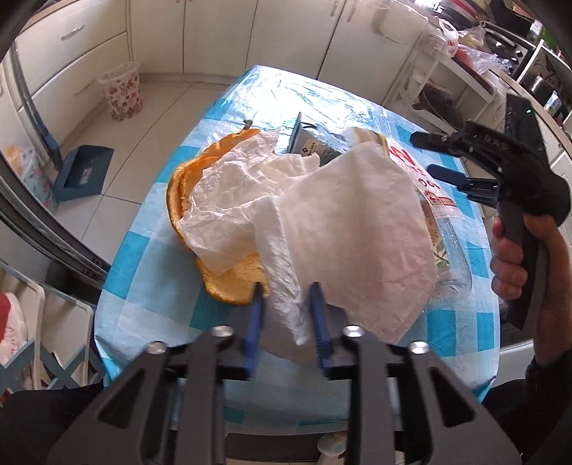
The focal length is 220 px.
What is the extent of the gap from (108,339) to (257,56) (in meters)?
1.20

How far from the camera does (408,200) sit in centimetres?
10.6

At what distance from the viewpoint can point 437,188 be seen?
18.6cm

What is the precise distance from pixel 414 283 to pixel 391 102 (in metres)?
1.14

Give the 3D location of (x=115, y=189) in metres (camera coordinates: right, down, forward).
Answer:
(-0.622, -0.156, 0.625)

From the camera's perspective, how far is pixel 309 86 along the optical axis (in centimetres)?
34.7

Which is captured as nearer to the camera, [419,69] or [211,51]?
[419,69]

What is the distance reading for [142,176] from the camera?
0.68 metres

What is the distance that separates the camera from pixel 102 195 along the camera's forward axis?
1.979 feet

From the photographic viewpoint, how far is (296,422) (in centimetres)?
12.7

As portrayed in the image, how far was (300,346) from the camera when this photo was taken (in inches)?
3.68

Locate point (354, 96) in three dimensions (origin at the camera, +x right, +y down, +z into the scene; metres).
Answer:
(0.139, -0.273, 0.373)

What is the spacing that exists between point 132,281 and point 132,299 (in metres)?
0.01

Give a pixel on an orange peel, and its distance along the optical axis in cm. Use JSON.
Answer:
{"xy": [228, 286], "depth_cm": 14.2}

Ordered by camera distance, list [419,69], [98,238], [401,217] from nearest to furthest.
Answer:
1. [401,217]
2. [98,238]
3. [419,69]

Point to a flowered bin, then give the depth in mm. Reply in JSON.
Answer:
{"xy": [121, 91], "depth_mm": 639}

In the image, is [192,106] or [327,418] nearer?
[327,418]

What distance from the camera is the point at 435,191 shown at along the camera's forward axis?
0.18 m

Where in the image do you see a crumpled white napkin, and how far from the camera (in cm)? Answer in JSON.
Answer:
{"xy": [343, 229], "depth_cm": 11.1}

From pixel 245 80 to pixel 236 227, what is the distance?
310 mm
